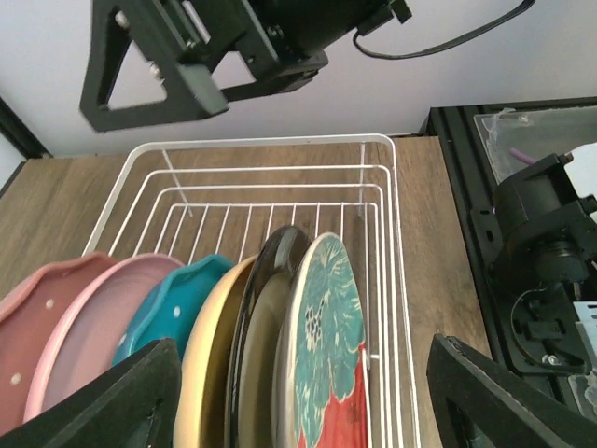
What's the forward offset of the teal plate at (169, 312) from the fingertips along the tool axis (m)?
0.125 m
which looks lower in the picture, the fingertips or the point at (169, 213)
the fingertips
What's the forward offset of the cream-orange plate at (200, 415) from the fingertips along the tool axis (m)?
0.046 m
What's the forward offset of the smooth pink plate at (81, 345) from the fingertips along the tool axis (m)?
0.112 m
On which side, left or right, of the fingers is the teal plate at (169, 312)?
left
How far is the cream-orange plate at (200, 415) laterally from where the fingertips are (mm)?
49 mm to the left
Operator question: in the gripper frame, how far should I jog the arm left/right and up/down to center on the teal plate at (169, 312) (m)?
0.090 m to the left, then 0.082 m down
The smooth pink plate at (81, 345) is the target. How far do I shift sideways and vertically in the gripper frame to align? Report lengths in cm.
14.6 cm to the left, then 10.0 cm down
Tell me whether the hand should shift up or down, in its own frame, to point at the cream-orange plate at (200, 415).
down
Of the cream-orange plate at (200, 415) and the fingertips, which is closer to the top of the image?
the fingertips
